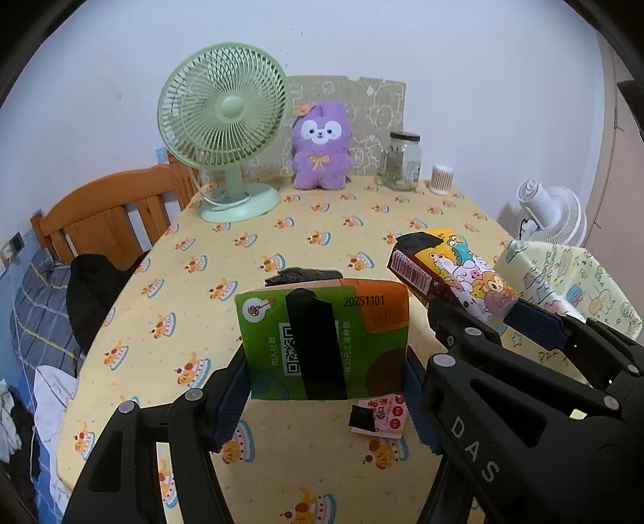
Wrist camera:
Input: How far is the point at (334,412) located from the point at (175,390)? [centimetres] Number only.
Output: 14.8
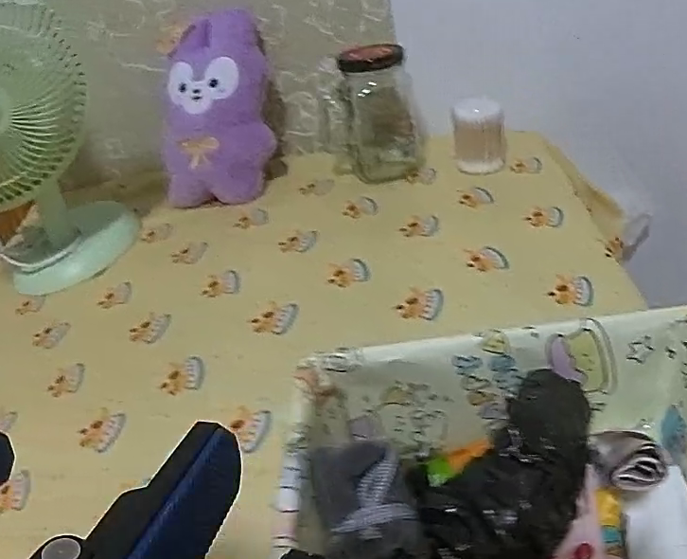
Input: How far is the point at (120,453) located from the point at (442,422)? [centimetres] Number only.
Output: 23.2
